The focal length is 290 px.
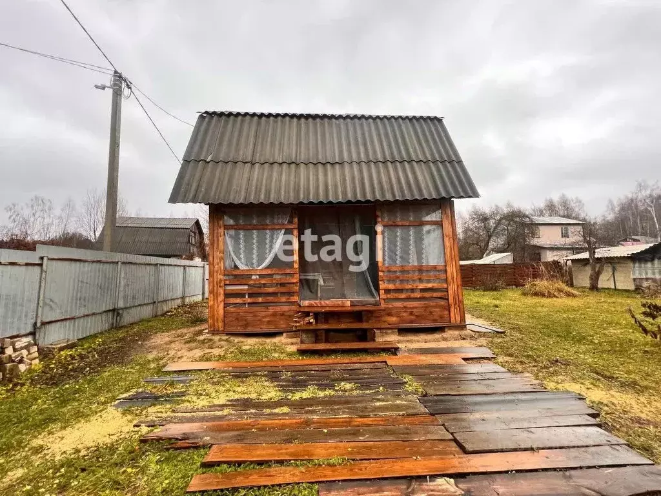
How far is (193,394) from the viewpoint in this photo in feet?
11.1

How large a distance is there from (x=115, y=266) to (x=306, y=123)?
6.04 m

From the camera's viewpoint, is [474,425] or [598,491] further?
[474,425]

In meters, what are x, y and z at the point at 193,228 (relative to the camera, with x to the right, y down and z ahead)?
(-12.74, -1.78, 26.98)

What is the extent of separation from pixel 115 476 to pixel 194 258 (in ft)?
83.8

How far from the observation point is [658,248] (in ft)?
47.0

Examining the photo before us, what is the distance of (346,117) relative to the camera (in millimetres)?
7809

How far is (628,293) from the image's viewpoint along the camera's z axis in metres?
14.1

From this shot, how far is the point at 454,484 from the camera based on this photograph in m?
1.87

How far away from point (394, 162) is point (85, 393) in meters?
6.57

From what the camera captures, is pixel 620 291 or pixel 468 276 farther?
pixel 468 276

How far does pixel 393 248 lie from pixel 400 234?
0.35m

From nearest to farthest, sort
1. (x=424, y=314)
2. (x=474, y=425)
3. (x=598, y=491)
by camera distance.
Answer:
(x=598, y=491) < (x=474, y=425) < (x=424, y=314)

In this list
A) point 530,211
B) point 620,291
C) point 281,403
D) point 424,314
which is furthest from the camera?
point 530,211

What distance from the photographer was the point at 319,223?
7176 mm

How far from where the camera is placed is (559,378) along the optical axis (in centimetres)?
377

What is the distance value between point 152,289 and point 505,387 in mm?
9446

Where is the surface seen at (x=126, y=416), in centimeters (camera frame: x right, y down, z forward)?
(-205, 169, 291)

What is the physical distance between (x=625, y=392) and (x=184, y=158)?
7.98 meters

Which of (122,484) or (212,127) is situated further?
(212,127)

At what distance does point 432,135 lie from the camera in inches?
287

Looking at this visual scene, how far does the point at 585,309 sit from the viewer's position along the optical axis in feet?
31.4

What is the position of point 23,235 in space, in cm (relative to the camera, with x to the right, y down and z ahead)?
(-2108, -86, 1986)
